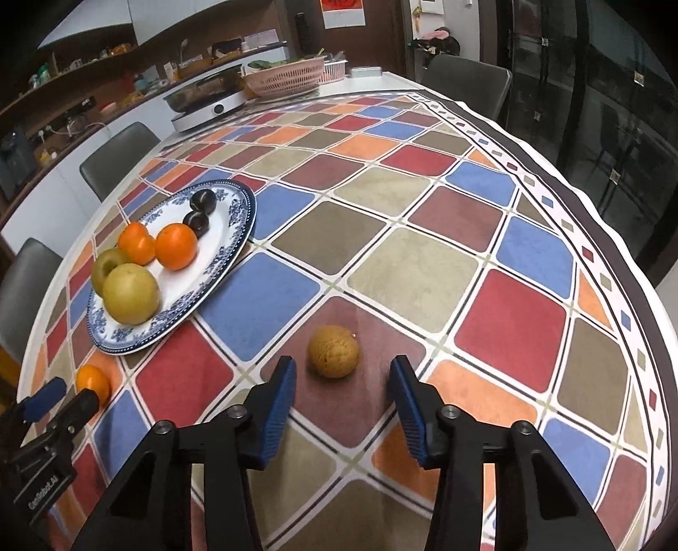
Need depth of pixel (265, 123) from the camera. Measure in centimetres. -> It's roughly 42.5 centimetres from the lens.
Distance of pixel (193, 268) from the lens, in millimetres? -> Pixel (193, 268) sits about 192 millimetres away.
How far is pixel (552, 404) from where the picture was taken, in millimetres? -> 101 millimetres, roughly.
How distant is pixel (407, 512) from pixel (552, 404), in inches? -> Around 3.8 inches.
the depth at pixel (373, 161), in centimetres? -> Depth: 26.0 centimetres.
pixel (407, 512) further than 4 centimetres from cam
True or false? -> true
